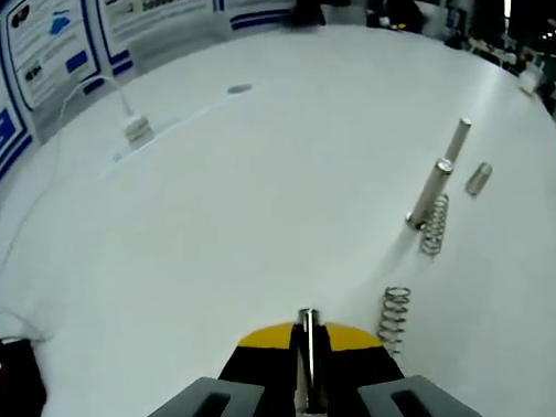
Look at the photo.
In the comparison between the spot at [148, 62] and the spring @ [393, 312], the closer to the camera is the spring @ [393, 312].
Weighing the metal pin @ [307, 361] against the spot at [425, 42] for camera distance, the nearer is the metal pin @ [307, 361].
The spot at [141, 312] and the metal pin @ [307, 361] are 4.5in apart.
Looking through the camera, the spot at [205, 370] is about 4.2in away.
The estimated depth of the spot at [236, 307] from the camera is 5.1in.
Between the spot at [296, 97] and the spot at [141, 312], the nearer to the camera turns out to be the spot at [141, 312].
